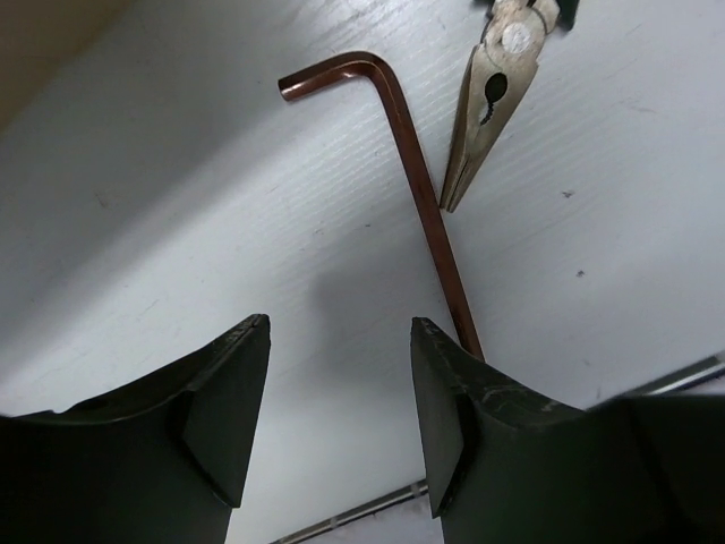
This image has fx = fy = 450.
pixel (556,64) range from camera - 0.15 m
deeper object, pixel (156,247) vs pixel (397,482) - pixel (397,482)
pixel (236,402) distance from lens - 0.11 m
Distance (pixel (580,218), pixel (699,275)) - 0.06 m
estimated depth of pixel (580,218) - 0.17 m
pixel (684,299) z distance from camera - 0.18 m
